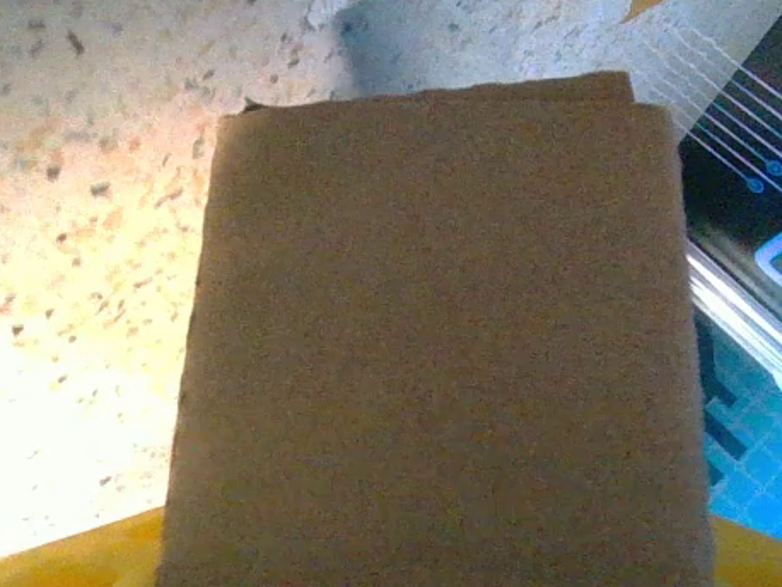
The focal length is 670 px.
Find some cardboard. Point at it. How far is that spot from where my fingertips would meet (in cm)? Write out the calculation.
Where the fingertips would meet: at (408, 531), depth: about 9.3 cm
Cardboard: at (439, 485), depth: about 6.1 cm
Ahead = object depth - fingertip depth = 6.1 - 9.3 = -3.2 cm
Right of the fingertips: about 0.2 cm
Down from the fingertips: about -1.6 cm
Total distance = sqrt(ahead^2 + right^2 + down^2) = sqrt((-3.2)^2 + 0.2^2 + (-1.6)^2) = 3.6 cm
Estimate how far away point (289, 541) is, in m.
0.060
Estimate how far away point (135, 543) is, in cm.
7.5
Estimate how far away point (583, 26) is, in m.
0.183
